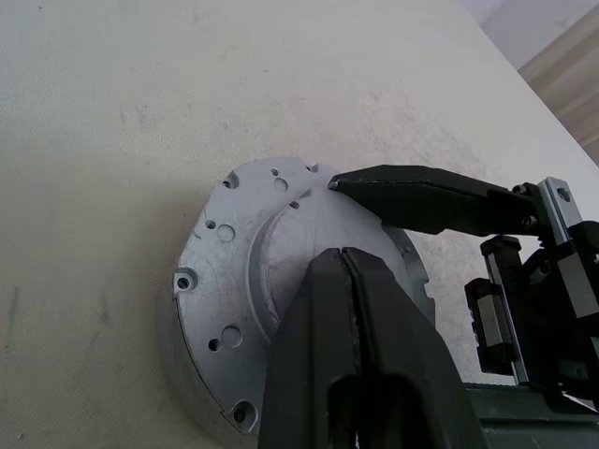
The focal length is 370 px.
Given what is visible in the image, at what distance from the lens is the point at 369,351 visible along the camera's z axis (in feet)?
0.204

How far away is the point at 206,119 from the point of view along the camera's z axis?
16.7 cm

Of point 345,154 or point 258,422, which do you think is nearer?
point 258,422

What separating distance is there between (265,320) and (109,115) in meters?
0.104

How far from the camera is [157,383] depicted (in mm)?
109

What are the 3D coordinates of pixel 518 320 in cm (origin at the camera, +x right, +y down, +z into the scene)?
(7.4, 3.2, 12.5)

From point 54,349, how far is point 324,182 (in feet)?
0.320

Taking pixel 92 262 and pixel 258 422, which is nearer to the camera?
pixel 258 422

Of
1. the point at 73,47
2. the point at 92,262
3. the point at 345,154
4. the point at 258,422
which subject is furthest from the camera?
the point at 345,154

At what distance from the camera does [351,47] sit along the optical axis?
0.274 m

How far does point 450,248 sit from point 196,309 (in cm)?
17.6

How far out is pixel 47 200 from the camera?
116 mm

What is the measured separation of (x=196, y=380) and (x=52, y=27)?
0.494ft

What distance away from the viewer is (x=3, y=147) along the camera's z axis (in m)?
0.116

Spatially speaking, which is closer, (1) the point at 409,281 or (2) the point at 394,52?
(1) the point at 409,281

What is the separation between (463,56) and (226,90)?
1.128 feet

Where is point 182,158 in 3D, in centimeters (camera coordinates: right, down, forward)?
(-4.8, -2.8, 15.0)

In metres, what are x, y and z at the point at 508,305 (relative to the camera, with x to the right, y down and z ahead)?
(0.073, 0.027, 0.129)

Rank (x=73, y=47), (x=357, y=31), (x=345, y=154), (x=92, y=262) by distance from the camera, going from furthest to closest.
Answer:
(x=357, y=31) > (x=345, y=154) > (x=73, y=47) > (x=92, y=262)

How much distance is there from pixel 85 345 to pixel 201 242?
0.047 m

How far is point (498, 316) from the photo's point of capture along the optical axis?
5.14 inches

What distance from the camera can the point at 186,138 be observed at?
0.156 metres

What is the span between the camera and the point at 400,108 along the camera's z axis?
0.271 meters
